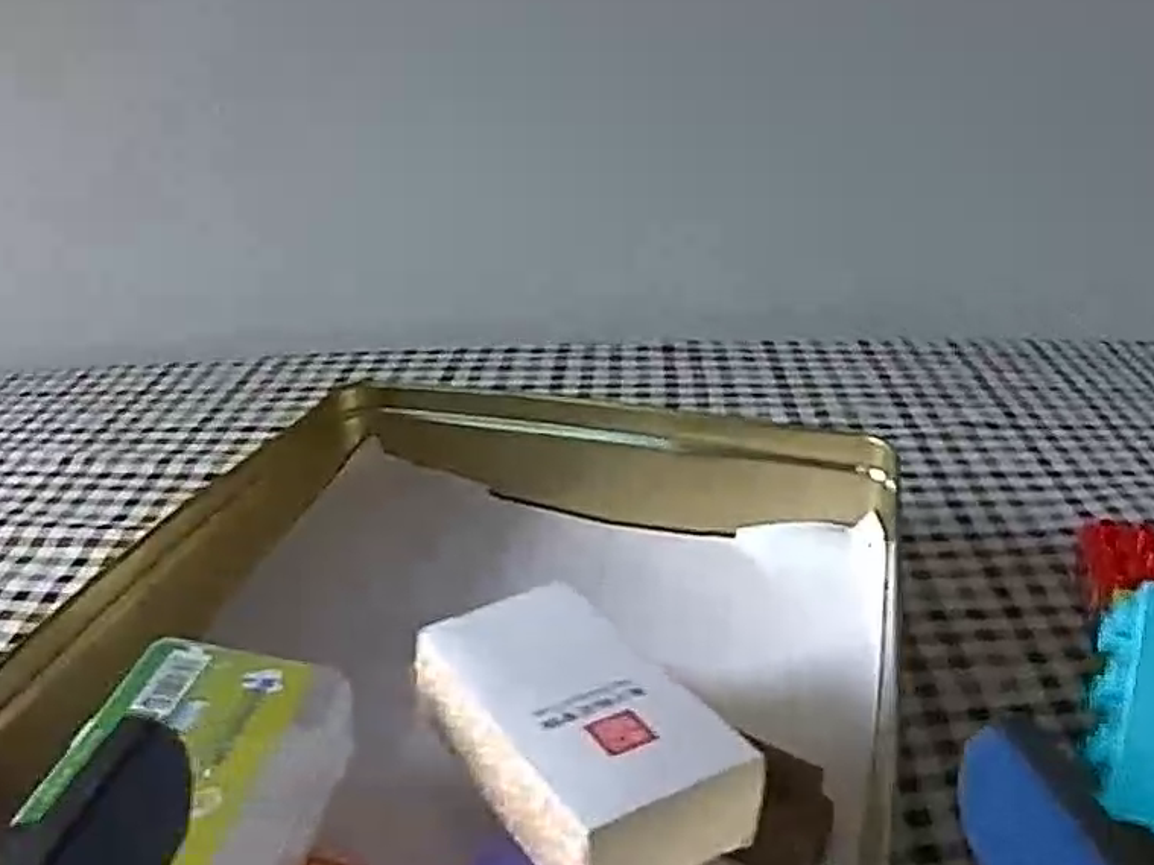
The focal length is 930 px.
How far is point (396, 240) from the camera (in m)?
0.50
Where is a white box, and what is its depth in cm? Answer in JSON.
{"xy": [611, 774], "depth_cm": 16.4}
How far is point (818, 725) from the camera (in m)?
0.23
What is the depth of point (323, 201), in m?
0.49
